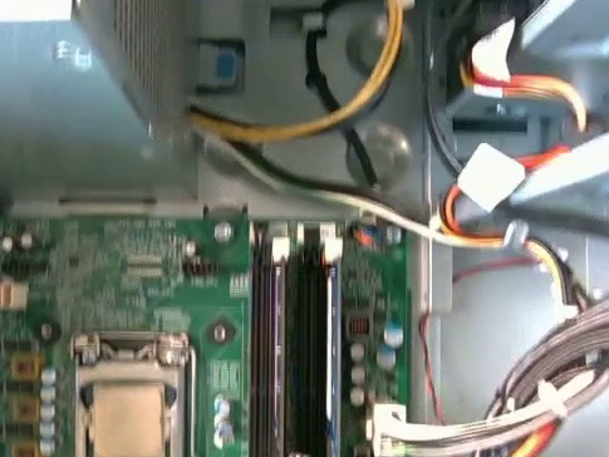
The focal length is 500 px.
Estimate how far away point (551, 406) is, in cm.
15.7
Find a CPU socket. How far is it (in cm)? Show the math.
Location: (129, 372)
Opposite edges: (75, 411), (183, 411)
Apparent span = 183 − 75 = 108 px
True span ≈ 4.6 cm
Distance from the camera = focal length × true span / apparent span = 500 × 4.6 / 108 = 21.3 cm
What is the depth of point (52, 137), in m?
0.135
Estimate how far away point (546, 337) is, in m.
0.168
